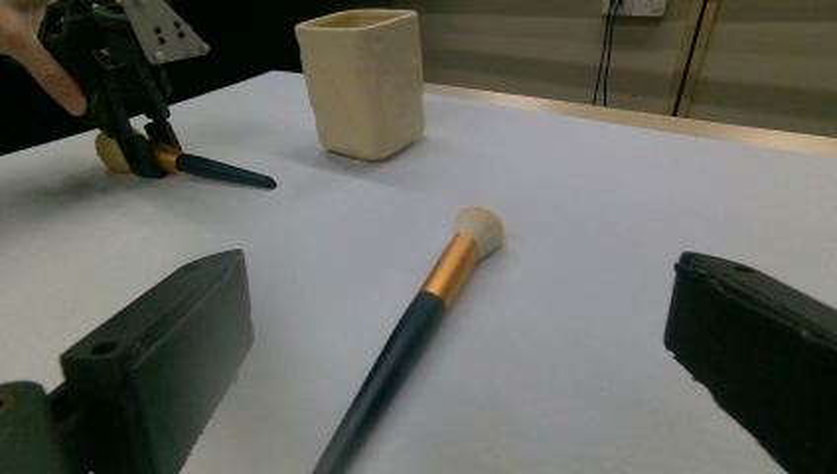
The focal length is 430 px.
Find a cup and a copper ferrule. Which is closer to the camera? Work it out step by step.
Cup: at (358, 44), depth ≈ 30.9 cm
Copper ferrule: at (445, 281), depth ≈ 21.5 cm
Depths: 21.5 < 30.9
Answer: copper ferrule
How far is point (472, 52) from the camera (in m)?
1.55
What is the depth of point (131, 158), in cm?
36.3
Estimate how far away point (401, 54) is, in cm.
33.9
